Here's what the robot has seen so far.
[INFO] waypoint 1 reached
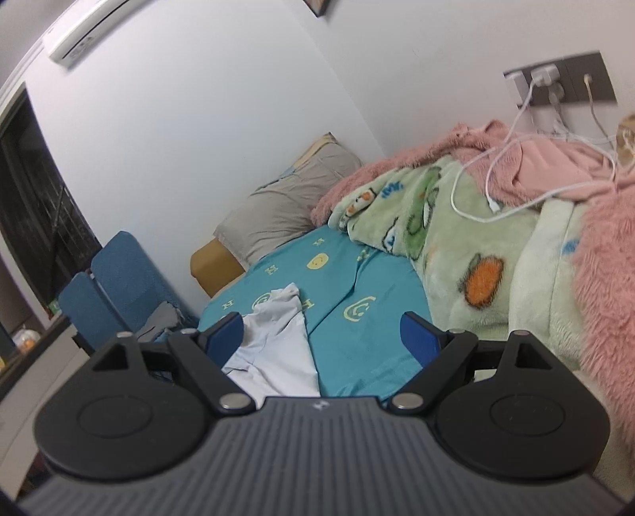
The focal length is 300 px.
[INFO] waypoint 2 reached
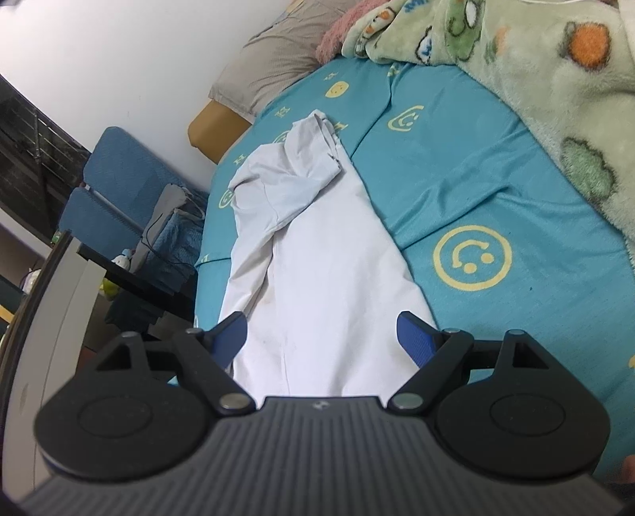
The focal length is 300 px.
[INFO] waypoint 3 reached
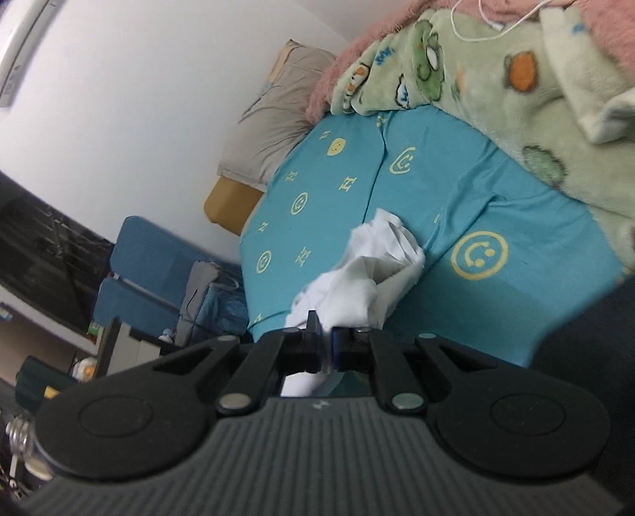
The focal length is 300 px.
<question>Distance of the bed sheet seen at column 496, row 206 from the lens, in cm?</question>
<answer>35.1 cm</answer>
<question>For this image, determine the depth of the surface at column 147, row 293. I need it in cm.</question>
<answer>144.9 cm</answer>
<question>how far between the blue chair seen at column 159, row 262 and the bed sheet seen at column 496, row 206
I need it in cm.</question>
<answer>151.9 cm</answer>
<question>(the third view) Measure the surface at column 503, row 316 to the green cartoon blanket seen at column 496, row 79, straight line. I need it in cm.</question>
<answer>28.3 cm</answer>
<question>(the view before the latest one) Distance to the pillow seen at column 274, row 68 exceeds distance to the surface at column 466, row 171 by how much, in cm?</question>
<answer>61.0 cm</answer>
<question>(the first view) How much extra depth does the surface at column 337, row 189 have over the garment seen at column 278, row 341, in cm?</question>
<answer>42.4 cm</answer>
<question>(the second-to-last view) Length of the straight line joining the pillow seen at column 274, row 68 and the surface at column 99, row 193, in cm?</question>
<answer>109.6 cm</answer>
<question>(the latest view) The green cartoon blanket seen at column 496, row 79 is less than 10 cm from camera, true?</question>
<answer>No</answer>
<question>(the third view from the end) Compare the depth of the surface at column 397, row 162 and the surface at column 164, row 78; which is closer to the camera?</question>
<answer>The surface at column 397, row 162</answer>
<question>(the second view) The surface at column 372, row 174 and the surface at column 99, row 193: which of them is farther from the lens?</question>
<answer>The surface at column 99, row 193</answer>
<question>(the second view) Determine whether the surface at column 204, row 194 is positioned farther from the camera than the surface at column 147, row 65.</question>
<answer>Yes</answer>
